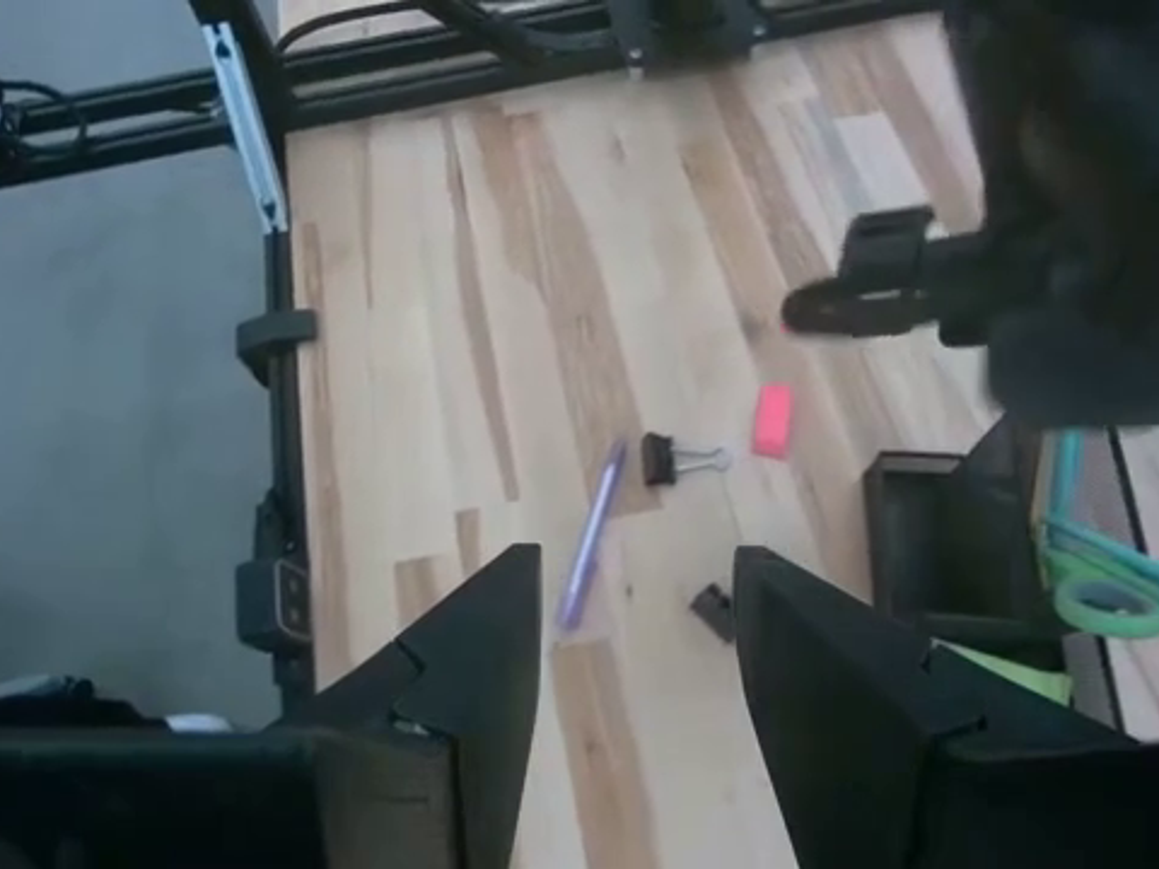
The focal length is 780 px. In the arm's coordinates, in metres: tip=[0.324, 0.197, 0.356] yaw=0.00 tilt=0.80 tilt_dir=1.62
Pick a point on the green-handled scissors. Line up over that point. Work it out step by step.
Green-handled scissors: at (1119, 592)
Going straight down, the gripper lands at: (621, 745)
Gap right in the image: about 0.224 m
Gap up in the image: about 0.054 m
Image right, in the arm's axes = (cos(yaw), sin(yaw)) = (cos(0.00), sin(0.00)) = (1.000, 0.000)
Image up, in the arm's axes = (-sin(yaw), cos(yaw)) = (0.000, 1.000)
Move = gap right * image right + gap up * image up = 0.224 * (1.000, 0.000) + 0.054 * (0.000, 1.000) = (0.224, 0.054) m
Goal = tip + move = (0.324, 0.197) + (0.224, 0.054) = (0.548, 0.251) m
Length of the move = sqrt(0.224^2 + 0.054^2) = 0.230 m
Already lined up (within 0.02 m)? 0.230 >= 0.02, so no
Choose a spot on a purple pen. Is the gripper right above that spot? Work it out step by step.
Purple pen: at (571, 607)
Going straight down, the gripper lands at: (621, 745)
Gap right in the image: about -0.028 m
Gap up in the image: about 0.080 m
Image right, in the arm's axes = (cos(yaw), sin(yaw)) = (cos(0.00), sin(0.00)) = (1.000, 0.000)
Image up, in the arm's axes = (-sin(yaw), cos(yaw)) = (0.000, 1.000)
Move = gap right * image right + gap up * image up = -0.028 * (1.000, 0.000) + 0.080 * (0.000, 1.000) = (-0.028, 0.080) m
Goal = tip + move = (0.324, 0.197) + (-0.028, 0.080) = (0.296, 0.277) m
Length of the move = sqrt((-0.028)^2 + 0.080^2) = 0.085 m
Lined up (within 0.02 m)? 0.085 >= 0.02, so no
